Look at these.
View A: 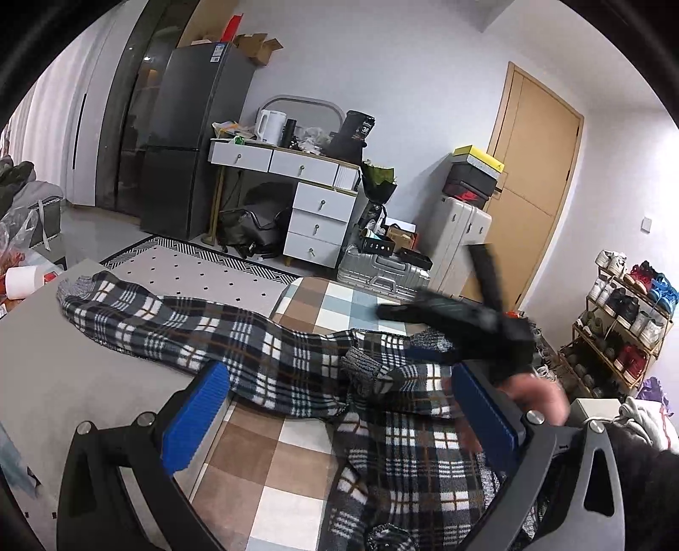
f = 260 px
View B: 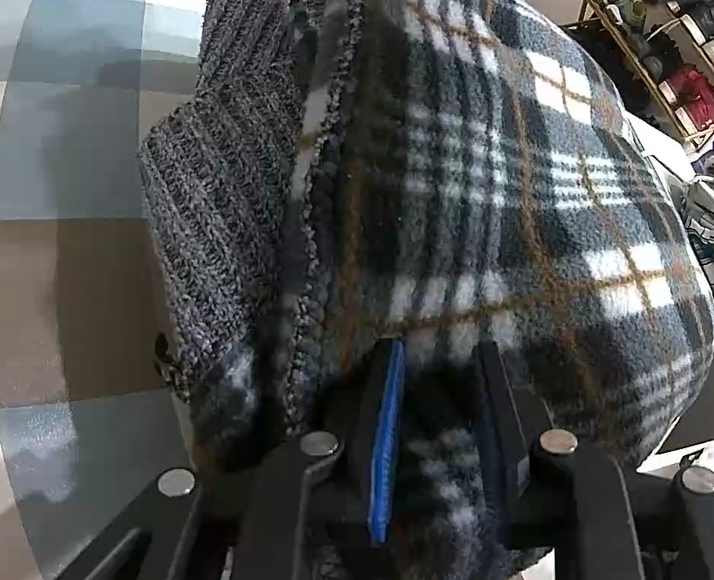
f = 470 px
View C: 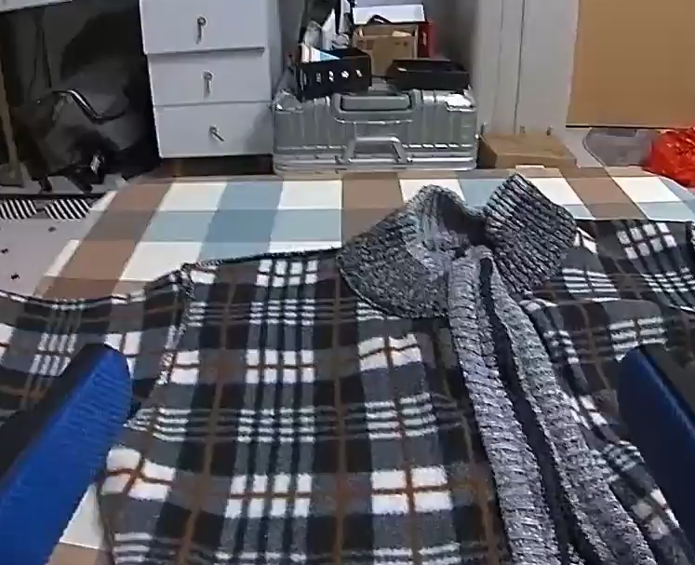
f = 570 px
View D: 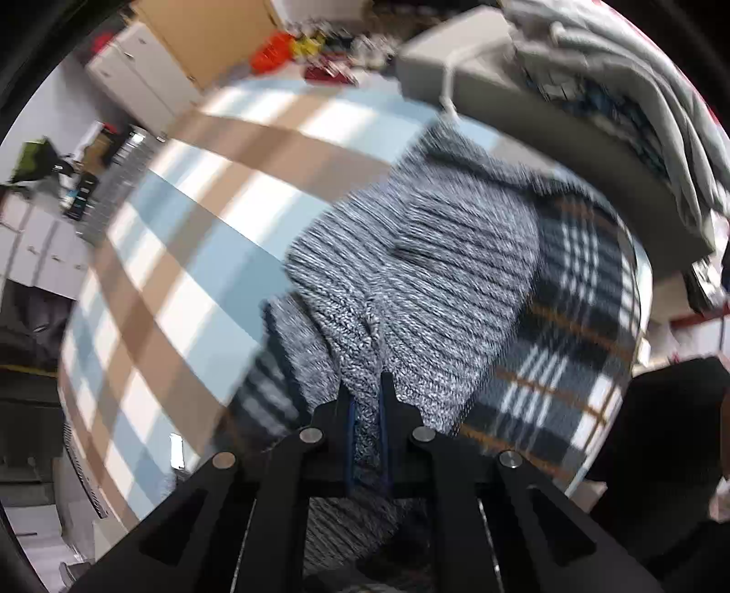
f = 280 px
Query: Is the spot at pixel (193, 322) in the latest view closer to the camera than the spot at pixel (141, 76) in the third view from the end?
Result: no
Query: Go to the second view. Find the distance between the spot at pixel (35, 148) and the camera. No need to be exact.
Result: 15 centimeters
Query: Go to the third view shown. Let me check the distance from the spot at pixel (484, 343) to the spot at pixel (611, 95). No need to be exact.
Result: 193 centimeters
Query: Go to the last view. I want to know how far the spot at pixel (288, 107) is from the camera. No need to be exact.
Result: 29 centimeters
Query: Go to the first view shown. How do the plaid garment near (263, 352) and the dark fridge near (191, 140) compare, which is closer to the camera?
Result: the plaid garment
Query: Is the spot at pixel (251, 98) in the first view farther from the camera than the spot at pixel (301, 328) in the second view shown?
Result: yes
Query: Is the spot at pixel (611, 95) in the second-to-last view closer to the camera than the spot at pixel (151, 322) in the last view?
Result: no
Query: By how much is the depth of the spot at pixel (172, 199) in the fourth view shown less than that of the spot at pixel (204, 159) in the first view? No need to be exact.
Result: 98 centimeters
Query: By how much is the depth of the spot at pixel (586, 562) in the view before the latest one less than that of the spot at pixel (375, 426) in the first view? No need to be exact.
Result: 5 centimeters
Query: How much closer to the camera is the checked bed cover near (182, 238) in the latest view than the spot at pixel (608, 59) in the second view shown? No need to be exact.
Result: 101 centimeters
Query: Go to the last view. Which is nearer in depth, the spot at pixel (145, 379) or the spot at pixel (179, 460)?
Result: the spot at pixel (179, 460)
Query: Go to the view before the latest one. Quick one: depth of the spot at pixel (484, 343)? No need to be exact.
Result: 34 centimeters
